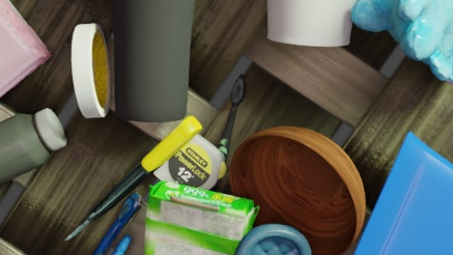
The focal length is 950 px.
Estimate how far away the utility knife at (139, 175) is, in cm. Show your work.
Edge pixels: (67, 240), (195, 117)
Actual size across the line of sight ≈ 18.4 cm
Size in pixels = √((195 - 67)² + (240 - 117)²) = 178 px
Distance from the camera = focal length · actual size / size in pixels = 950 · 18.4 / 178 = 98.2 cm
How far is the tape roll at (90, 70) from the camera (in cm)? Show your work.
Edge pixels: (86, 23), (94, 118)
Actual size across the line of sight ≈ 9.6 cm
Size in pixels = √((94 - 86)² + (118 - 23)²) = 95 px
Distance from the camera = focal length · actual size / size in pixels = 950 · 9.6 / 95 = 96.0 cm
